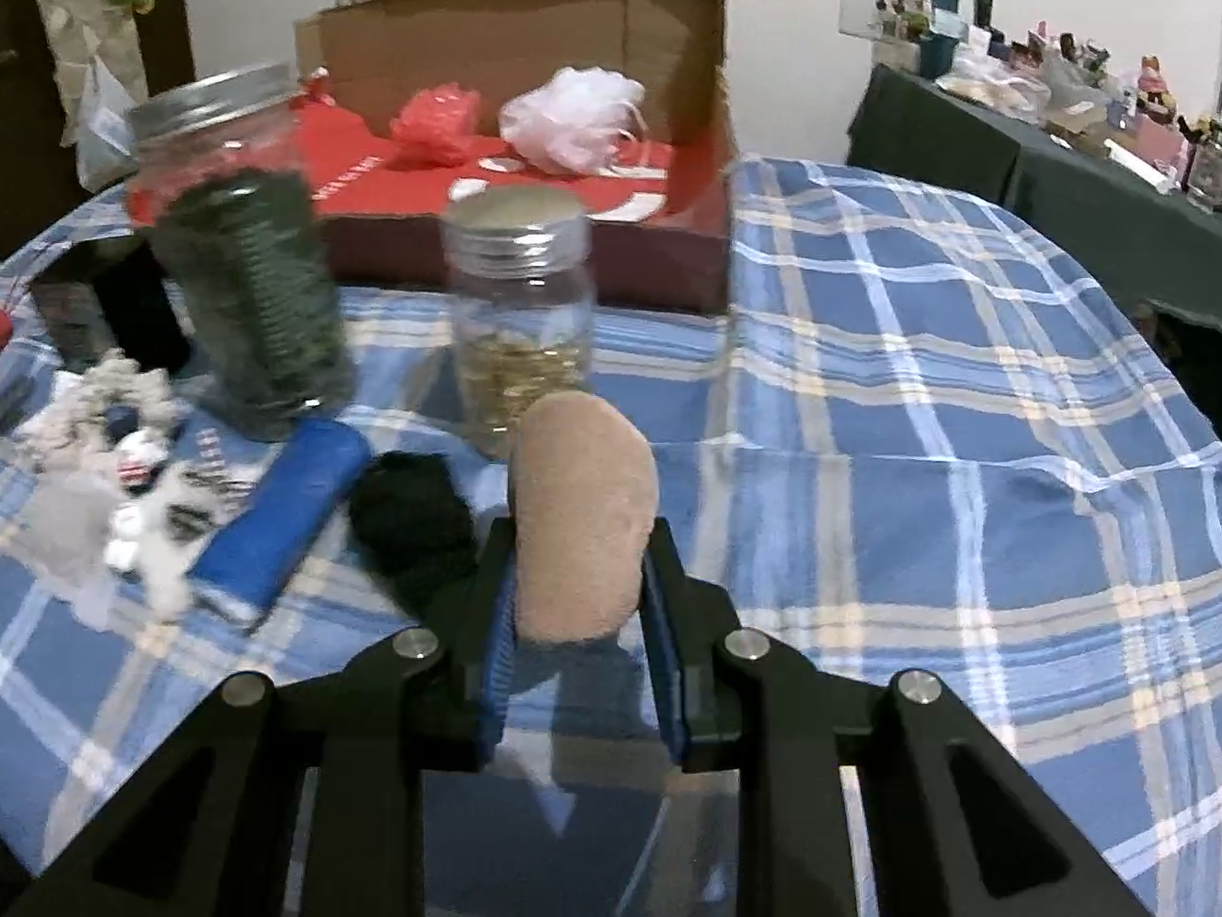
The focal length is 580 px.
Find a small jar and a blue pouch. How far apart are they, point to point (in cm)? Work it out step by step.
Small jar: pixel (515, 243), depth: about 14.3 cm
Blue pouch: pixel (248, 562), depth: about 13.2 cm
Gap in the image plane: about 11.0 cm
Depth gap = 14.3 - 13.2 = 1.1 cm
Straight-line distance = sqrt(gap in the image plane^2 + depth gap^2) = sqrt(11.0^2 + 1.1^2) = 11.1 cm
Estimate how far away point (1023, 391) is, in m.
0.208
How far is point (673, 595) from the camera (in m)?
0.091
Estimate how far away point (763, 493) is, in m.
0.165
